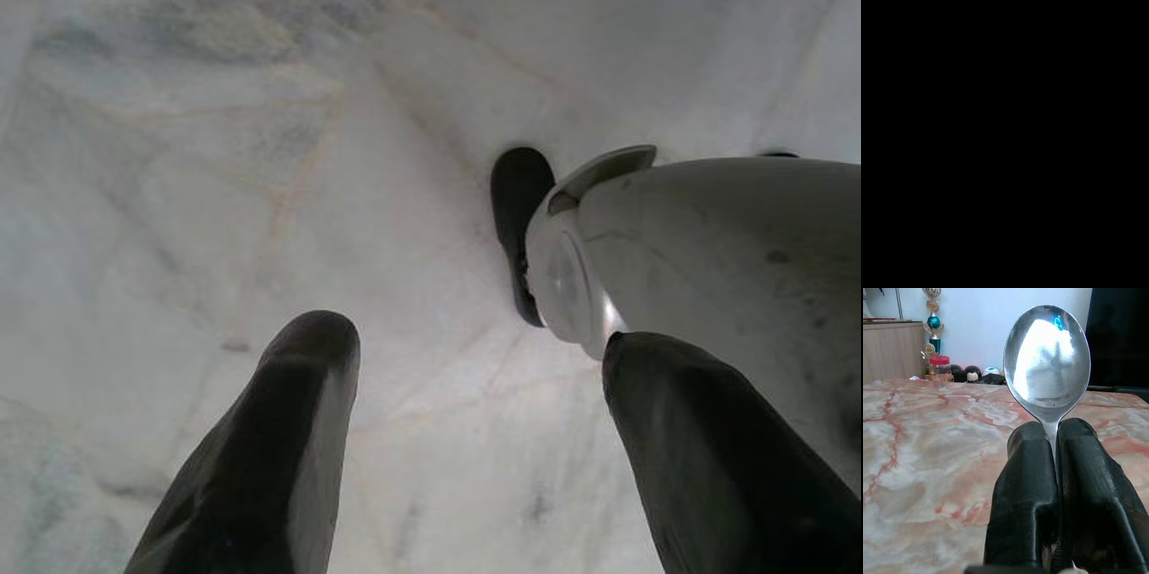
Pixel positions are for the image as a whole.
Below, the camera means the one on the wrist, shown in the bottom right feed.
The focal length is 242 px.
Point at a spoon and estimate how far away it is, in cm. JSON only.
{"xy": [1046, 359], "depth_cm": 11.2}
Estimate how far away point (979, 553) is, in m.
0.234
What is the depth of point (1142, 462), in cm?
40.6
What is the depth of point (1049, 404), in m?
0.108
